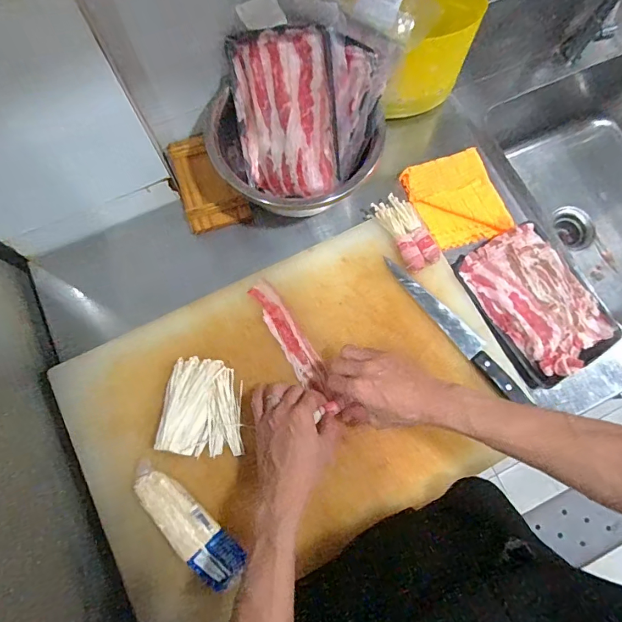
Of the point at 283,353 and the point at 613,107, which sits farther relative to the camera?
the point at 613,107

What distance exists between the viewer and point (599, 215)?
1.045 metres

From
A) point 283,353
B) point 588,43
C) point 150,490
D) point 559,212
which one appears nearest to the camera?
point 150,490

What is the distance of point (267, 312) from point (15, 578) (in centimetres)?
39.9

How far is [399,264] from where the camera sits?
64.6cm

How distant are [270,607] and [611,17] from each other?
1.086m

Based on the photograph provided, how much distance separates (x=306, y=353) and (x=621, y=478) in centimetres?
37.5

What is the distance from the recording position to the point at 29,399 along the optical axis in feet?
1.895

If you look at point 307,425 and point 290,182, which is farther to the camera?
point 290,182

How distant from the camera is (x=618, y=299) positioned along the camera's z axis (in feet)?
3.334

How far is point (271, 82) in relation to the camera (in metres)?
0.582

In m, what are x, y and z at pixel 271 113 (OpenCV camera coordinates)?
(-0.056, -0.276, 0.606)

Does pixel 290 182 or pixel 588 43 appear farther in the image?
pixel 588 43

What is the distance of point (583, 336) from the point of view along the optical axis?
0.635 m

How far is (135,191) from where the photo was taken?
2.113 feet

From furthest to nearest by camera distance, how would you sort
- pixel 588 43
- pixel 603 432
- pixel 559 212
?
1. pixel 559 212
2. pixel 588 43
3. pixel 603 432

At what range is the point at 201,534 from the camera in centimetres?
53.0

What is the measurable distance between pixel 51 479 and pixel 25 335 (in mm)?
213

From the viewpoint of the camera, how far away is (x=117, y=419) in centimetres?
59.3

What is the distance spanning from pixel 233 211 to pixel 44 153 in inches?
10.11

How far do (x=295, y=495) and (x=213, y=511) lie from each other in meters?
0.154

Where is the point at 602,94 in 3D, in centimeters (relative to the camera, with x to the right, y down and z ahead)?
(72.3, -53.8, 107.6)

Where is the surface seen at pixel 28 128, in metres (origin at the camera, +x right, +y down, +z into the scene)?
(-0.335, -0.216, 0.515)
